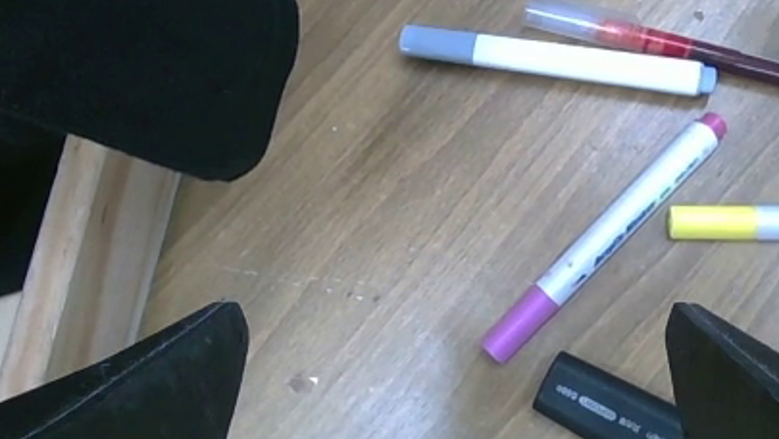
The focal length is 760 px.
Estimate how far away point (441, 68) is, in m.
0.304
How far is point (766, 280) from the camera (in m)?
0.279
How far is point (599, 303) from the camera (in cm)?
28.4
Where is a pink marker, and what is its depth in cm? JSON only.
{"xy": [697, 141], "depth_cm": 27.8}
